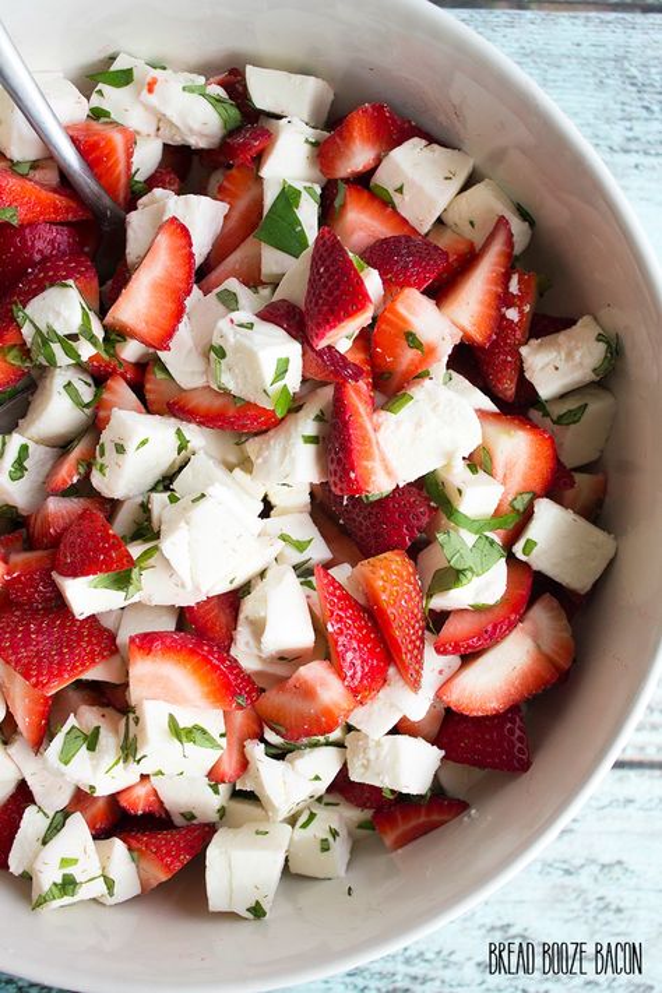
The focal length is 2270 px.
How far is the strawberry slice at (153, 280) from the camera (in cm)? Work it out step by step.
Opposite edges: (185, 225), (125, 337)
True size ≈ 3.3 cm
Size in the image = √((185 - 125)² + (337 - 225)²) = 127 px
Depth = focal length × true size / size in the image = 2270 × 3.3 / 127 = 59.0 cm
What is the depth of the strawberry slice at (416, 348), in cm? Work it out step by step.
Opposite edges: (405, 288), (405, 388)
True size ≈ 2.6 cm
Size in the image = 388 - 288 = 100 px
Depth = focal length × true size / size in the image = 2270 × 2.6 / 100 = 59.0 cm
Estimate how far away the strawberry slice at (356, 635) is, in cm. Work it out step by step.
Opposite edges: (319, 567), (372, 698)
True size ≈ 3.6 cm
Size in the image = √((372 - 319)² + (698 - 567)²) = 141 px
Depth = focal length × true size / size in the image = 2270 × 3.6 / 141 = 58.0 cm
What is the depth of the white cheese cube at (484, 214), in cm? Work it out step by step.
Opposite edges: (460, 193), (521, 255)
True size ≈ 2.3 cm
Size in the image = √((521 - 460)² + (255 - 193)²) = 87 px
Depth = focal length × true size / size in the image = 2270 × 2.3 / 87 = 60.0 cm
